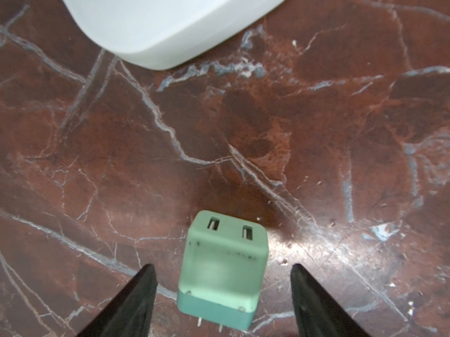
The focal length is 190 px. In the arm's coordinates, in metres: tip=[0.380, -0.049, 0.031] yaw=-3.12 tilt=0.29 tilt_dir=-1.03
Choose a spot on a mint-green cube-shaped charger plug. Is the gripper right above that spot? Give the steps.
Mint-green cube-shaped charger plug: at (222, 268)
Where the gripper would land: (222, 277)
Error right in the image ≈ 0.000 m
Error up in the image ≈ 0.005 m
Image right, in the arm's axes = (cos(yaw), sin(yaw)) = (cos(-3.12), sin(-3.12)) = (-1.000, -0.022)
Image up, in the arm's axes = (-sin(yaw), cos(yaw)) = (0.022, -1.000)
Move = error right × image right + error up × image up = 0.000 × (-1.000, -0.022) + 0.005 × (0.022, -1.000) = (0.000, -0.005) m
New position = tip + move = (0.380, -0.049) + (0.000, -0.005) = (0.380, -0.054) m
Length of the move = √(0.000² + (-0.005)²) = 0.005 m
Lined up (within 0.02 m)? 0.005 < 0.02, so yes
